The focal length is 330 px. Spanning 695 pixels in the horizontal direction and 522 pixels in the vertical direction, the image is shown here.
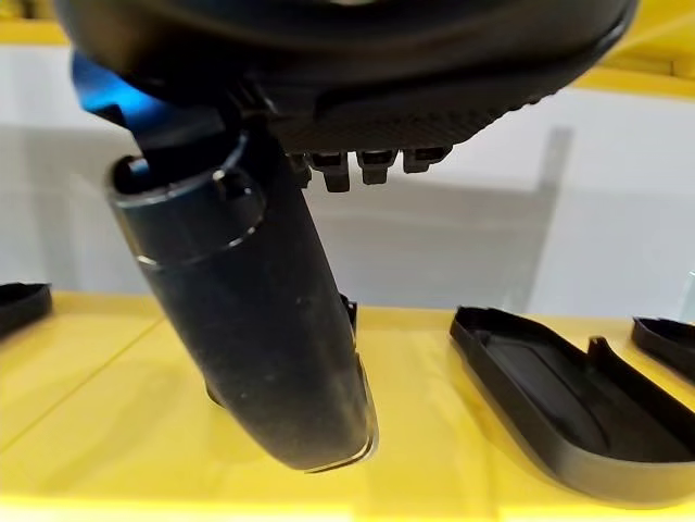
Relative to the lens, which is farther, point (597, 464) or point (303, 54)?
point (597, 464)

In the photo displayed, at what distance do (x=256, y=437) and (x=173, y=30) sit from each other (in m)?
0.08

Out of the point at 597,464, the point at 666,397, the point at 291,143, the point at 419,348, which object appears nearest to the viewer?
the point at 291,143

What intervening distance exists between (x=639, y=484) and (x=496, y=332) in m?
0.28

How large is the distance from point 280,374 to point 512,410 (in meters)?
0.28

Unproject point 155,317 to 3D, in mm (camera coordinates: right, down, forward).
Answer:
(-287, 65, 497)

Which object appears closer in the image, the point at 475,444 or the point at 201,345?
the point at 201,345

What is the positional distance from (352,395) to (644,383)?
0.36 m

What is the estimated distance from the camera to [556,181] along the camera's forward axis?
2.132ft

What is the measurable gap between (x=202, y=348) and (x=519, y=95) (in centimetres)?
7.0

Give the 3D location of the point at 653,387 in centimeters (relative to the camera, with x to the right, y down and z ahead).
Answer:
(27.9, 10.3, 29.5)

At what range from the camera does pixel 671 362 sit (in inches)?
16.31

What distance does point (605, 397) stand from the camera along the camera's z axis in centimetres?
33.0

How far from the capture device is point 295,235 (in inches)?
2.43

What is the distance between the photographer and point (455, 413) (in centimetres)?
30.6

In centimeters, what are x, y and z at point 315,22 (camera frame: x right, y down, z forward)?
(-0.4, -3.2, 4.2)

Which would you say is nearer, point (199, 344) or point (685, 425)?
point (199, 344)

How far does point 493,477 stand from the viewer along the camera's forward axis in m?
0.24

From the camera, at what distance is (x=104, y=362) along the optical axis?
1.219ft

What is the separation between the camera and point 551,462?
0.23 metres

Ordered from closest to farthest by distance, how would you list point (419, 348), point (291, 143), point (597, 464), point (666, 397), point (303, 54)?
point (303, 54) < point (291, 143) < point (597, 464) < point (666, 397) < point (419, 348)

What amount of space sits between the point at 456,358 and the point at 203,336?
1.287 feet

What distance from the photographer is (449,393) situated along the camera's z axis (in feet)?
1.11
